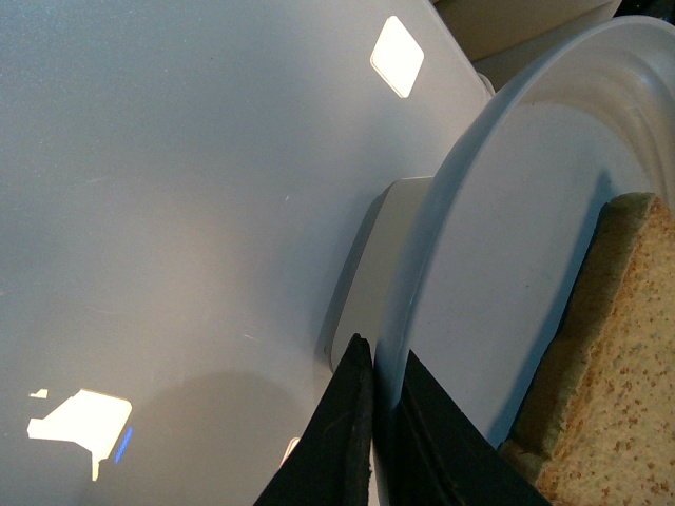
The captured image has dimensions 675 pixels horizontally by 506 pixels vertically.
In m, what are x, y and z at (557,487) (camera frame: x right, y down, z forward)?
(0.067, 0.069, 0.126)

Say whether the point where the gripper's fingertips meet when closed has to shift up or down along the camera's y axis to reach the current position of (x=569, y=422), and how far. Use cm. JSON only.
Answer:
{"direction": "down", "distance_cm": 3.0}

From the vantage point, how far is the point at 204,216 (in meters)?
0.36

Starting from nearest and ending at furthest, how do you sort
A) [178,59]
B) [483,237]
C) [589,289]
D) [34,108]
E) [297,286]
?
1. [483,237]
2. [589,289]
3. [34,108]
4. [178,59]
5. [297,286]

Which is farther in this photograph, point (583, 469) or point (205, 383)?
point (205, 383)

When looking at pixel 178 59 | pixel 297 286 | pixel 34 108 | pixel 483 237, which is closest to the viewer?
pixel 483 237

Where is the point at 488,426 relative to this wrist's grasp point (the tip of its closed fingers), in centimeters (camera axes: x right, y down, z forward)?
(4.1, 3.4, 3.6)

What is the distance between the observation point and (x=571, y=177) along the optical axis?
0.15 meters

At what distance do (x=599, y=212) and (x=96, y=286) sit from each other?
32.1 centimetres

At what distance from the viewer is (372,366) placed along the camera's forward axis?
0.09 meters

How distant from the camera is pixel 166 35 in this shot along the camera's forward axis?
0.34 m

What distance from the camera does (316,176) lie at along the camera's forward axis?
438 mm

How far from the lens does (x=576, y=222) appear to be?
0.15 metres

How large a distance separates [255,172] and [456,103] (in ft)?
1.12

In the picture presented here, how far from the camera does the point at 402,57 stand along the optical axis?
1.694 ft

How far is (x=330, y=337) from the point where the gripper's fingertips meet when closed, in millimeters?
359

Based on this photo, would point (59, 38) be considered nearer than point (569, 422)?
No

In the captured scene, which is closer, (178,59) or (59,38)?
(59,38)

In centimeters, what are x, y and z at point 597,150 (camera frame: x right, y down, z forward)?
(9.4, -3.9, 15.1)

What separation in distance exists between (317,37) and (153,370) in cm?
36.0

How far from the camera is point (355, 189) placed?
1.549 feet

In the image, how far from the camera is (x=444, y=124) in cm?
57.3

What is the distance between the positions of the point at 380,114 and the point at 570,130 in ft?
1.23

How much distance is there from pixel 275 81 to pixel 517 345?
0.35 meters

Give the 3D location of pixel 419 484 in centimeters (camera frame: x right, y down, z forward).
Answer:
(1.3, 3.6, 6.7)

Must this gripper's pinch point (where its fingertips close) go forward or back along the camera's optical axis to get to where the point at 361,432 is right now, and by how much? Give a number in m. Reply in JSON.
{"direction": "back", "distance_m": 0.032}

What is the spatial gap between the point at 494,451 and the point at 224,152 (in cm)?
35.6
